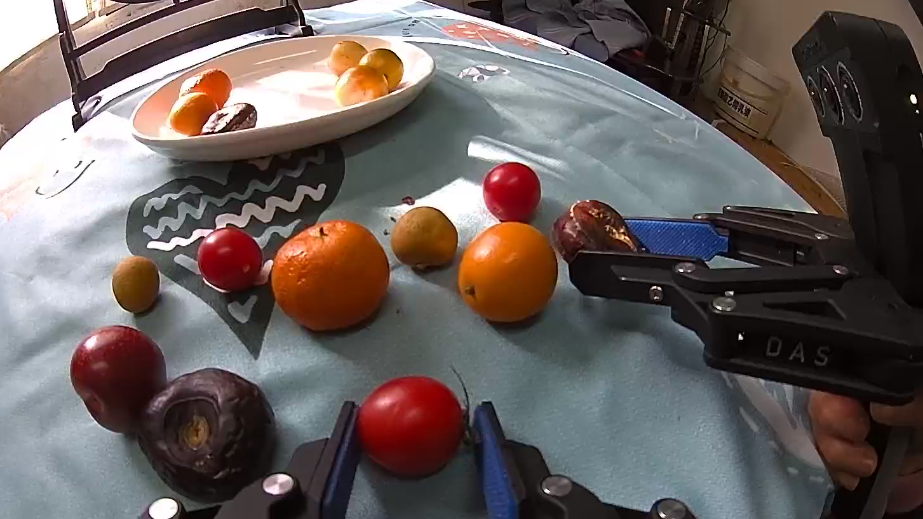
Question: Two claims: the red tomato near (x=409, y=425) is to the left of the dark red plum near (x=118, y=376), or the red tomato near (x=409, y=425) is to the right of the dark red plum near (x=118, y=376), from the camera's view. Which direction appears in the true claim: right or left?
[A] left
[B] right
Answer: B

Question: Camera's view: is rightward or leftward the way to push the red tomato near (x=409, y=425) so it ends up touching the dark red plum near (x=118, y=376)?
[A] rightward
[B] leftward
Answer: B

